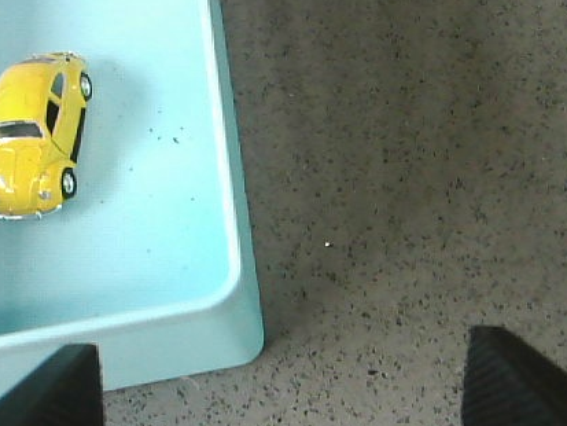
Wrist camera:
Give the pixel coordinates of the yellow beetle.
[32, 138]
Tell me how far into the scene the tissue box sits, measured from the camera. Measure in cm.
This photo doesn't show any tissue box.
